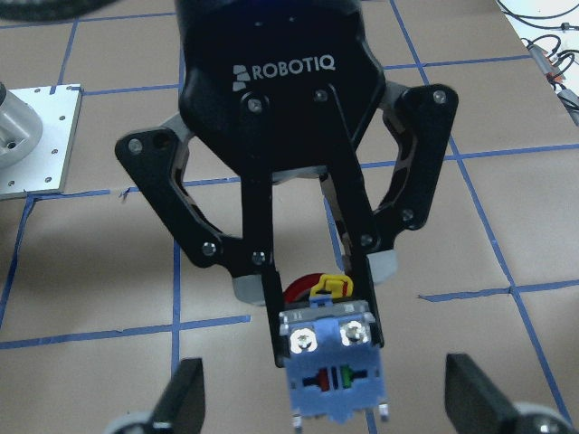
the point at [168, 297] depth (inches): 23.5
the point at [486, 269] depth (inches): 24.2
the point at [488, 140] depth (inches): 29.2
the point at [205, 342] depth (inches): 22.2
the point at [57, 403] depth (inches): 20.7
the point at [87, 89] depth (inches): 32.3
